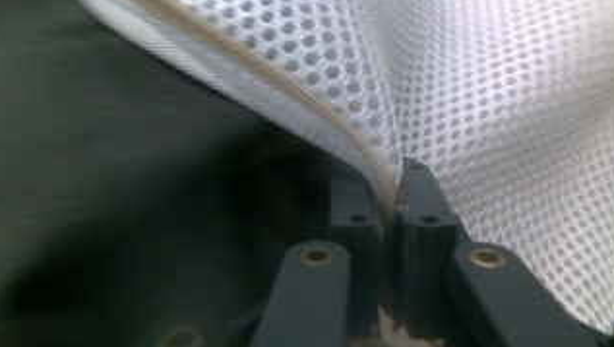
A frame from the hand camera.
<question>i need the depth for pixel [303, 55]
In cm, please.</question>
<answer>Approximately 8.6 cm.</answer>
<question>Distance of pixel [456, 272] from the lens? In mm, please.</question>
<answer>I'd say 65 mm.</answer>
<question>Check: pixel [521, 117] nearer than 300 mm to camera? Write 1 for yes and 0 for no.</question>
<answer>1</answer>
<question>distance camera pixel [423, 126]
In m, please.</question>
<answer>It's about 0.114 m away.</answer>
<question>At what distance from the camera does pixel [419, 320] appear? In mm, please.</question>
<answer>It's roughly 79 mm from the lens.</answer>
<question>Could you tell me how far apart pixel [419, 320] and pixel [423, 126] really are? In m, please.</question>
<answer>They're about 0.055 m apart.</answer>
